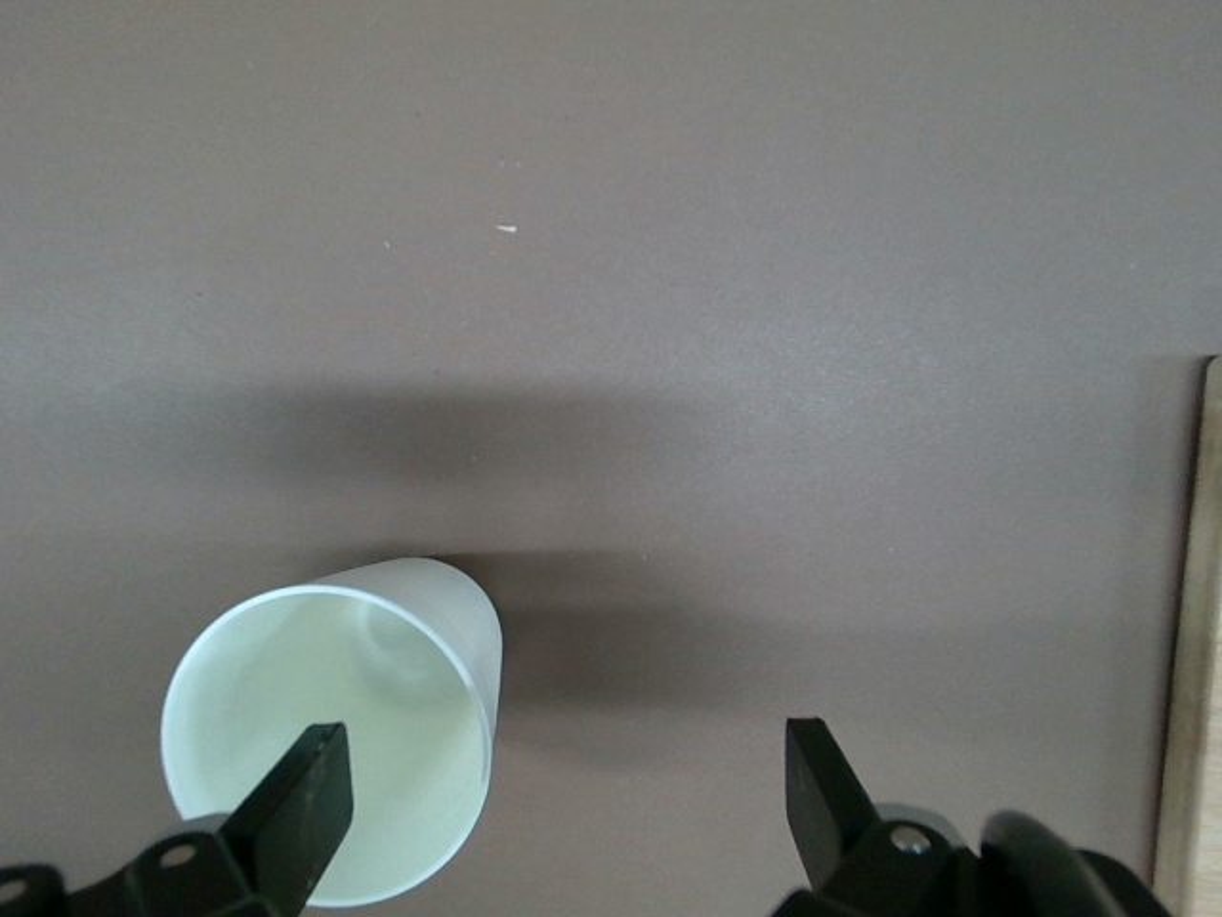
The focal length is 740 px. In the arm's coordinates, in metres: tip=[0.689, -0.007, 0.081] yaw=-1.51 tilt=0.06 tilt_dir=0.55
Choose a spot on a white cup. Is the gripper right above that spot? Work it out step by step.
White cup: pixel (384, 650)
Where the gripper would land: (588, 626)
Offset right in the picture ~ -0.069 m
Offset up in the picture ~ -0.008 m
Picture right, in the arm's axes = (cos(yaw), sin(yaw)) = (cos(-1.51), sin(-1.51)) = (0.061, -0.998)
Picture up, in the arm's axes = (-sin(yaw), cos(yaw)) = (0.998, 0.061)
Move = offset right * picture right + offset up * picture up = -0.069 * (0.061, -0.998) + (-0.008) * (0.998, 0.061) = (-0.012, 0.068) m
New position = tip + move = (0.689, -0.007) + (-0.012, 0.068) = (0.677, 0.061) m
Distance to move = sqrt((-0.012)**2 + 0.068**2) = 0.069 m
Lined up (within 0.02 m)? 0.069 >= 0.02, so no
